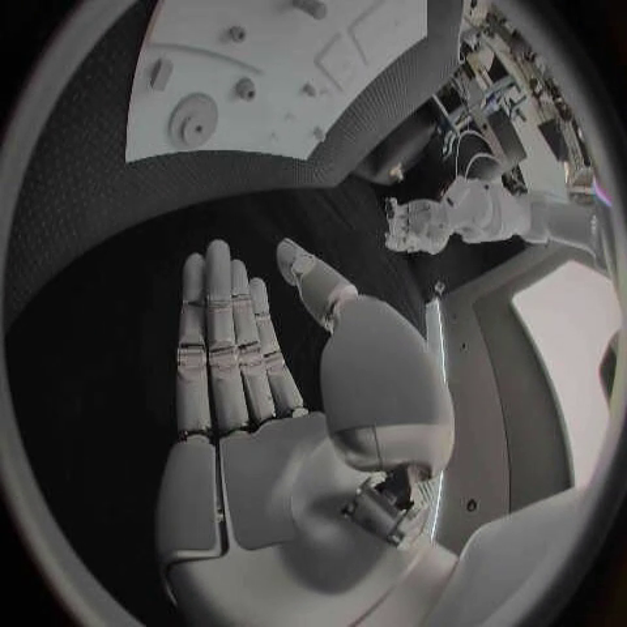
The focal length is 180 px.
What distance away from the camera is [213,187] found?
258 millimetres

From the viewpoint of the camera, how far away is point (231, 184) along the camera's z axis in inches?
11.45

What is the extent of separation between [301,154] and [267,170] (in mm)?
92

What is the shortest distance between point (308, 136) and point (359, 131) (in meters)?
0.218

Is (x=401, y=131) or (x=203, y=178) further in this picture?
(x=401, y=131)

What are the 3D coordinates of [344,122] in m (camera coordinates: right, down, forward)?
(0.087, -0.375, 0.330)

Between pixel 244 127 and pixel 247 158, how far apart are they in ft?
0.222

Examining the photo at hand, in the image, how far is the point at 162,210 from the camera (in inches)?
7.95

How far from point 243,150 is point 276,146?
2.88 inches

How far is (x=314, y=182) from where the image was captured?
54.4 cm

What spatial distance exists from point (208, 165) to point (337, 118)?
0.289 m

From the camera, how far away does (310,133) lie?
0.991 ft

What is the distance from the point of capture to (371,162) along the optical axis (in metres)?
1.103

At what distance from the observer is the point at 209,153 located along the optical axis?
0.194m

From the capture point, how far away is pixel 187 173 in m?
0.191

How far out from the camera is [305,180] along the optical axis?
49.3cm

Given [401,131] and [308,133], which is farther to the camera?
[401,131]

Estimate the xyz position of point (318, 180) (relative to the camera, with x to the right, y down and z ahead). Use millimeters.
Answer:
(33, -371, 552)

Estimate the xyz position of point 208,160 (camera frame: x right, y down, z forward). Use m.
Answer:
(-0.151, -0.185, 0.202)

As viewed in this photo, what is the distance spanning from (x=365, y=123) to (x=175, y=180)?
492 millimetres
